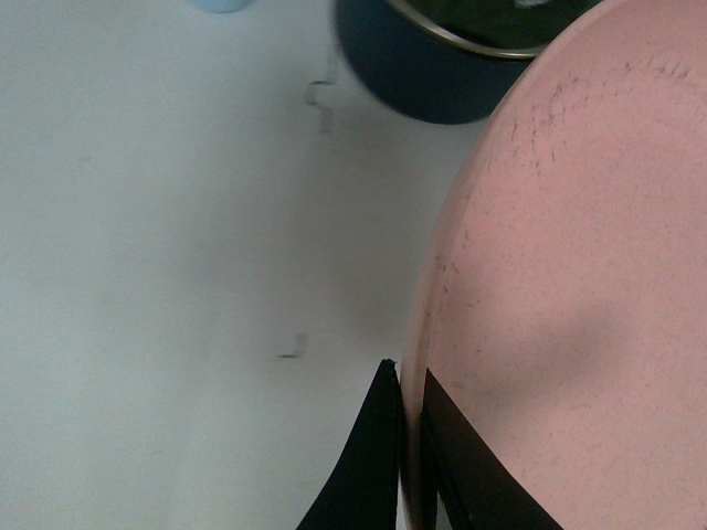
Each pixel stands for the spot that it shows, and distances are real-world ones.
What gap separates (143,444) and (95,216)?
0.134 m

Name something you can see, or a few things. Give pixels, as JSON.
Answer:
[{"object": "dark pot", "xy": [442, 66]}]

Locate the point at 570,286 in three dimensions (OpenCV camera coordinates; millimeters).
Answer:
(67, 5, 136)

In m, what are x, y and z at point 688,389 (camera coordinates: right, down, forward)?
(0.118, 0.042, 0.154)

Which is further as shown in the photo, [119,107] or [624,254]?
[119,107]

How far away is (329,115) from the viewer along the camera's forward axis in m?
0.304

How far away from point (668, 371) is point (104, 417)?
26.2 centimetres

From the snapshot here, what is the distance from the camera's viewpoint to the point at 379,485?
0.065 metres

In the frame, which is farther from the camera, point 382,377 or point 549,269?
point 549,269

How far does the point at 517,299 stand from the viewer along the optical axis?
0.128 metres

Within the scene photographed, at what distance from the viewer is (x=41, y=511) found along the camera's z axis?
0.721ft

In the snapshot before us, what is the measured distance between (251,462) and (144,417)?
6.4cm

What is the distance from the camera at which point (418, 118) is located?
311 millimetres

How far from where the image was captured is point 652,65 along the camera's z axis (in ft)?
0.494

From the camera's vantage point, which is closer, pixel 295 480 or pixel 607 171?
pixel 607 171

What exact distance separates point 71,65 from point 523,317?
12.05 inches

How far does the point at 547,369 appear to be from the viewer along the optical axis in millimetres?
131

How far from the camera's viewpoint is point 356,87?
0.313 m
